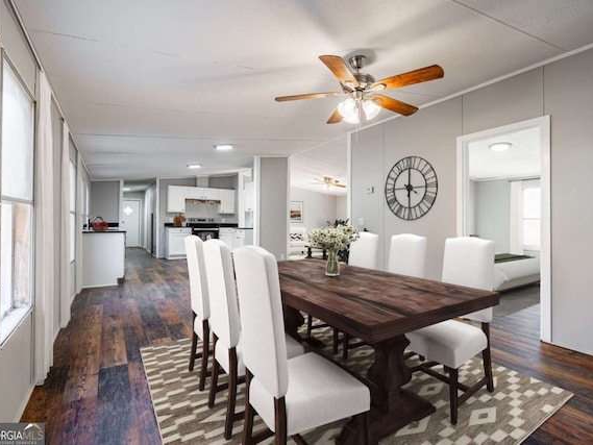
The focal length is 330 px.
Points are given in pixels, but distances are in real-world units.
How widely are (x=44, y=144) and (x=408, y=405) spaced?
2.95 m

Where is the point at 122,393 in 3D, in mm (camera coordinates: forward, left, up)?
(2174, 1126, -1110)

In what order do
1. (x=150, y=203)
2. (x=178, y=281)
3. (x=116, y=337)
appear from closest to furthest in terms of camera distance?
(x=116, y=337), (x=178, y=281), (x=150, y=203)

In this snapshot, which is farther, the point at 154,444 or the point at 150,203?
the point at 150,203

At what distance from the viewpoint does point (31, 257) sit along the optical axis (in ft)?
7.60

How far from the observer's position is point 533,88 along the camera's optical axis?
2834 millimetres

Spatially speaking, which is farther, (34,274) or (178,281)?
(178,281)

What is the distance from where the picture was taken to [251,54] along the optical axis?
2.55m

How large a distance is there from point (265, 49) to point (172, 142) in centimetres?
324

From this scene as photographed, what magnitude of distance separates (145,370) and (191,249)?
1.02 meters

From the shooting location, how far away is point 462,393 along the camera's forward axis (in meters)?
2.02

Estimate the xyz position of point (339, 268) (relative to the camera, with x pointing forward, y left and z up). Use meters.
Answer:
(2.52, -0.34, -0.36)

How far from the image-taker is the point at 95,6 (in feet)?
6.39

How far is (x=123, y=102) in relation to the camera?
3.47 metres

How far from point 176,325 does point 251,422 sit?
2356 mm

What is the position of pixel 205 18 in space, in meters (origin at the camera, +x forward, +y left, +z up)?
(2.08, 0.57, 1.29)

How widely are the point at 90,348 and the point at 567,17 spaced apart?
4.48m

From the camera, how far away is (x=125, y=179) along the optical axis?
1002cm

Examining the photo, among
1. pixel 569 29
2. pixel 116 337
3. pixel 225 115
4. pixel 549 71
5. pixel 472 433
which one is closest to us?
pixel 472 433

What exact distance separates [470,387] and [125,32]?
10.6 feet

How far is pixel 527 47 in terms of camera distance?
2.50 metres

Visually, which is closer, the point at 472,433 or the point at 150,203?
the point at 472,433

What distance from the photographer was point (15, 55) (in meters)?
1.94
